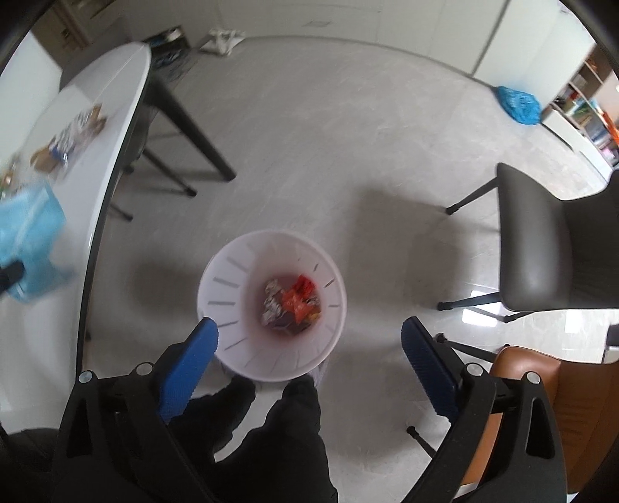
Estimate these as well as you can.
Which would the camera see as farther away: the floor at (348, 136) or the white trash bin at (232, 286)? The floor.
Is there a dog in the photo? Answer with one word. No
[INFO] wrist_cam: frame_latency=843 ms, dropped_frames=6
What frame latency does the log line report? 843 ms
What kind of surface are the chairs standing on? A shiny grey tiled floor
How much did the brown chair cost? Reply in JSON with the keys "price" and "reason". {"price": null, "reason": "The photo doesn't show what the chair cost."}
